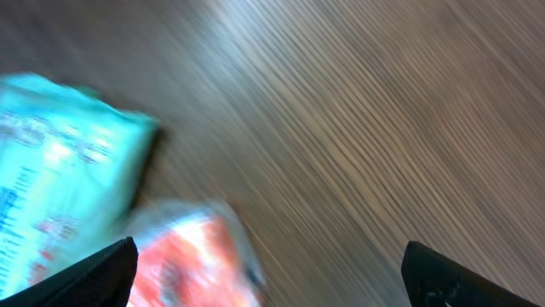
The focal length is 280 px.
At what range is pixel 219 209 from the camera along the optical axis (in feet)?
0.484

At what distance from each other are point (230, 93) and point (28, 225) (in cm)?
10.8

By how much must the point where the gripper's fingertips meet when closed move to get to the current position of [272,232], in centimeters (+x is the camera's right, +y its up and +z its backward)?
(0.1, -0.7, -5.0)

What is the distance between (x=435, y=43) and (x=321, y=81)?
0.061m

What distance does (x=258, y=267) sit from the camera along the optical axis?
14.5 cm

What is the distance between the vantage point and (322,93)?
0.145 m

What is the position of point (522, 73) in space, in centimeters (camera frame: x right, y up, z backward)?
(12.7, 4.0, -13.8)

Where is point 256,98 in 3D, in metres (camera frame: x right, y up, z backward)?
(-0.007, 0.029, -0.147)

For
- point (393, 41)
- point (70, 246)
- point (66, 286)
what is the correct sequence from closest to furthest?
point (66, 286) < point (70, 246) < point (393, 41)

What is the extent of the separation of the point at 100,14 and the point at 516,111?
0.228m

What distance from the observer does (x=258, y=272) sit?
14.5 centimetres

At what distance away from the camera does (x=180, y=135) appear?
0.150 m

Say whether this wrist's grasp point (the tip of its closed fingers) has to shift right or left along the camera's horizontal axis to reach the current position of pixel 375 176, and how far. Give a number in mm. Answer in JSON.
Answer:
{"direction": "right", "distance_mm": 54}

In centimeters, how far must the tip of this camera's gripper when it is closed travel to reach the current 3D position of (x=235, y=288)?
4.2

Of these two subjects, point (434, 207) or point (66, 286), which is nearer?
point (66, 286)

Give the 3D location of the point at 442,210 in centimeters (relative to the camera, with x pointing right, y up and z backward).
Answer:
(8.8, -2.9, -13.9)

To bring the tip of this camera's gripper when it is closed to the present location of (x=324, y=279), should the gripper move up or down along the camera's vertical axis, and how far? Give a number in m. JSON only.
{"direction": "down", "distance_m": 0.031}

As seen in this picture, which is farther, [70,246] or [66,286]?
[70,246]

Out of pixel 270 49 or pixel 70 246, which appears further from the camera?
pixel 270 49

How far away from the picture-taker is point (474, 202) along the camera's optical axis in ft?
0.454

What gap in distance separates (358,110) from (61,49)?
0.555 feet

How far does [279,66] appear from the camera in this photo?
0.481 ft

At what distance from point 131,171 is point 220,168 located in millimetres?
44

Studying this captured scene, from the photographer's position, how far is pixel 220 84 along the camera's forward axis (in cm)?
14.9

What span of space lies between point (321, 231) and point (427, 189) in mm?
58

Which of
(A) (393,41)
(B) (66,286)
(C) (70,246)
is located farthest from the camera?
(A) (393,41)

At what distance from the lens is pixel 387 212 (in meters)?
0.141
